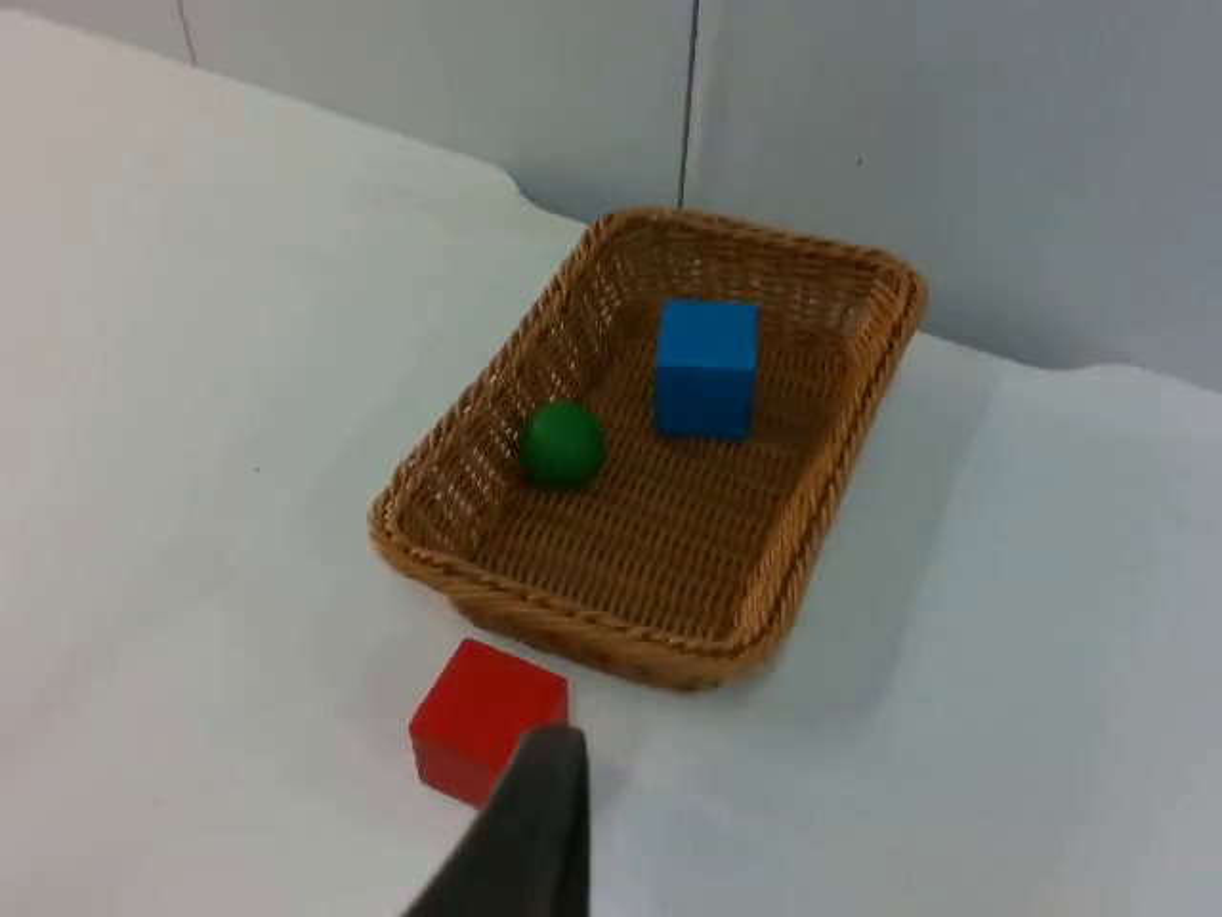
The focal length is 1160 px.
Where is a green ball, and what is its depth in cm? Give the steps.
Pixel: (562, 444)
Endpoints: (562, 402), (562, 491)
Size in pixels = 491 - 402 = 89 px
True size ≈ 4.5 cm
Depth = focal length * true size / size in pixels = 1160 * 4.5 / 89 = 58.7 cm
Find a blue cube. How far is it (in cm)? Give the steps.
Pixel: (705, 365)
Endpoints: (703, 437), (708, 302)
Size in pixels = sqrt((708 - 703)^2 + (437 - 302)^2) = 135 px
True size ≈ 7.0 cm
Depth = focal length * true size / size in pixels = 1160 * 7.0 / 135 = 60.1 cm
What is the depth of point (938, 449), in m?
0.638
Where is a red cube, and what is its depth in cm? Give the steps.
Pixel: (480, 719)
Endpoints: (439, 792), (526, 661)
Size in pixels = sqrt((526 - 439)^2 + (792 - 661)^2) = 157 px
True size ≈ 6.7 cm
Depth = focal length * true size / size in pixels = 1160 * 6.7 / 157 = 49.5 cm
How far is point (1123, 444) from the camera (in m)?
0.646
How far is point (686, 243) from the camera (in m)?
0.672
